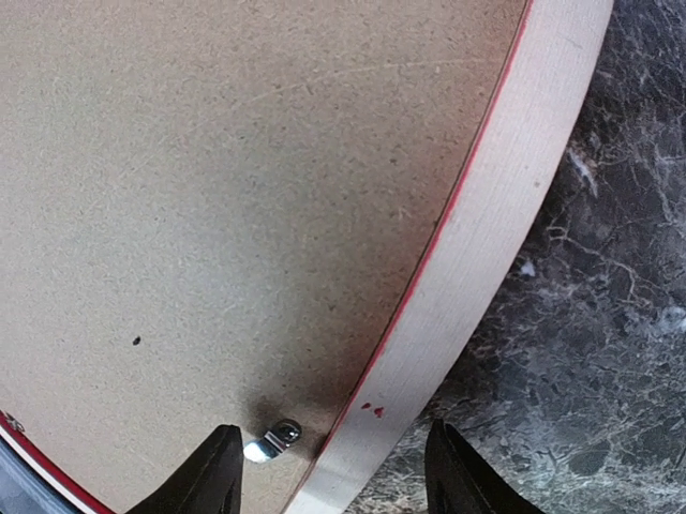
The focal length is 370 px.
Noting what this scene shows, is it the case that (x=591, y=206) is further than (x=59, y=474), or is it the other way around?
(x=59, y=474)

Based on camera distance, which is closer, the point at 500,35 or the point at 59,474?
the point at 500,35

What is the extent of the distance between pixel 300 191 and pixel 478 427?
0.086 m

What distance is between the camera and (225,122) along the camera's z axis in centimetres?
7.8

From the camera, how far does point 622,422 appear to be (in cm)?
8.7

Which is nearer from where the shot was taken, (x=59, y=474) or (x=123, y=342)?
(x=123, y=342)

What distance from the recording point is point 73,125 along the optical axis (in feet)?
0.288

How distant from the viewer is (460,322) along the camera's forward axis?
0.227ft

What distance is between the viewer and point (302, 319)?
3.44 inches

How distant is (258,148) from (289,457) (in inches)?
3.57

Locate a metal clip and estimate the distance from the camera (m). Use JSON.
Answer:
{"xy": [273, 439], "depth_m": 0.097}

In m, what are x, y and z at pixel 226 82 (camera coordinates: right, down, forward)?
(-0.024, -0.040, 0.075)

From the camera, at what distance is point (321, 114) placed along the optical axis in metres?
0.073

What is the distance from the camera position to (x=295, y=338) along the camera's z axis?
0.089 metres

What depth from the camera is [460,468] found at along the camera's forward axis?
7.1cm

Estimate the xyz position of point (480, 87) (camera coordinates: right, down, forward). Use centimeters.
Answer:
(3.0, -3.4, 6.4)

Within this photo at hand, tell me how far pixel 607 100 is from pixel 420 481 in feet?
0.422

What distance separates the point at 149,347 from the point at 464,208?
0.319ft
